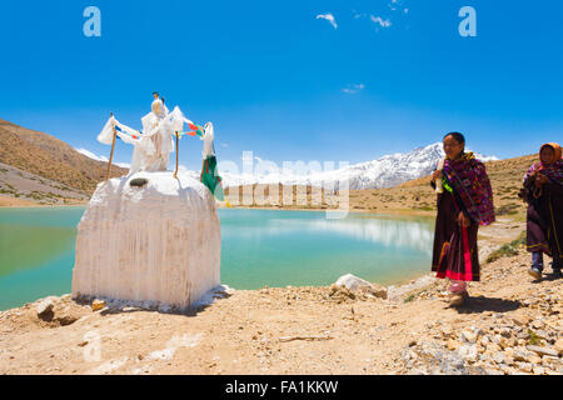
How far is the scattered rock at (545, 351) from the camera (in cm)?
264.5
